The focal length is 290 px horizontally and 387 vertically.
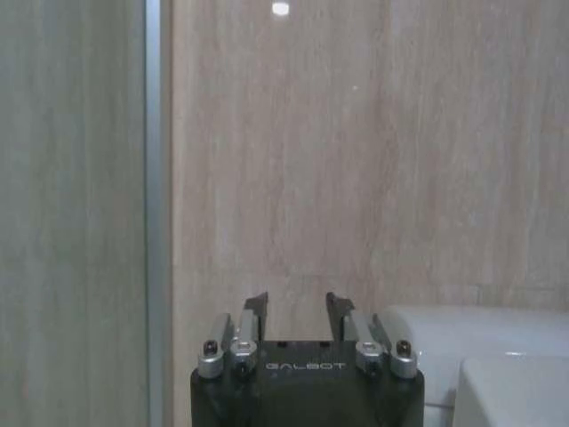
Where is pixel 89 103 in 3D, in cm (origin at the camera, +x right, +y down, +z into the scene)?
(-33.2, -14.5, 48.0)

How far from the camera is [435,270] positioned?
517 mm

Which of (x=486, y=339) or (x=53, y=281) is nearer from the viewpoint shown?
(x=486, y=339)

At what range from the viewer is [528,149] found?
0.503 meters

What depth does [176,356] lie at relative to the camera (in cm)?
53.2

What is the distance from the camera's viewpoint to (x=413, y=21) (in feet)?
1.574

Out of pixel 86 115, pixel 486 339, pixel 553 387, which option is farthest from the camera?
pixel 86 115

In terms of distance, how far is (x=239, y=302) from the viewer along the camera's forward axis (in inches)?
20.52

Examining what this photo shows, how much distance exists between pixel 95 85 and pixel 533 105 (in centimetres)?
74.7

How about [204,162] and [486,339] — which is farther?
[204,162]

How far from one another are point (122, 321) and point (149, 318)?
0.151 feet

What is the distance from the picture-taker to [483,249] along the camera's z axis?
51.6 centimetres

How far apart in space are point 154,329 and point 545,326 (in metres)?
0.597

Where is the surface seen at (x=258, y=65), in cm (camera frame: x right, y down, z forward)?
(-5.1, -20.0, 50.1)

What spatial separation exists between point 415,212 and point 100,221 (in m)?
0.545

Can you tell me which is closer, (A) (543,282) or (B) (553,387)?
(B) (553,387)

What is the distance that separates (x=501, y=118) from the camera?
1.629 ft

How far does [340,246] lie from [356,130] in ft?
0.507

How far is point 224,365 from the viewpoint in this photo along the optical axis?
13.1 centimetres

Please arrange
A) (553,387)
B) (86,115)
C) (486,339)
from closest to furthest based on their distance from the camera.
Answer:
(553,387)
(486,339)
(86,115)

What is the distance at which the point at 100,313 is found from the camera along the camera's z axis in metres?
0.500

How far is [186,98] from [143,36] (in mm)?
95

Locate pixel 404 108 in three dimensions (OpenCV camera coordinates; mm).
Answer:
(201, -141, 493)
